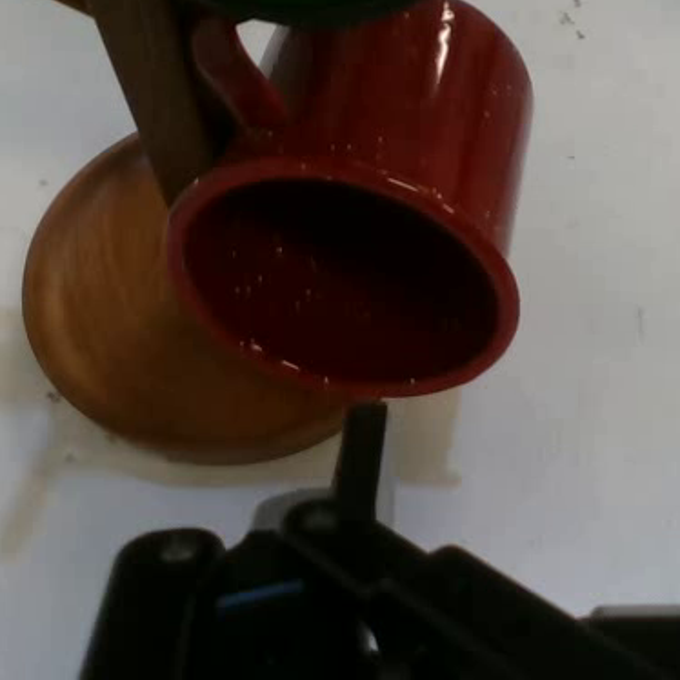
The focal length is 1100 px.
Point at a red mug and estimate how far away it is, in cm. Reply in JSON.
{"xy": [342, 244], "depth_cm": 36.2}
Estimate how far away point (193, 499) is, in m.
0.360
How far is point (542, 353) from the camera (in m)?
0.386
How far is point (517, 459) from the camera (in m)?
0.363
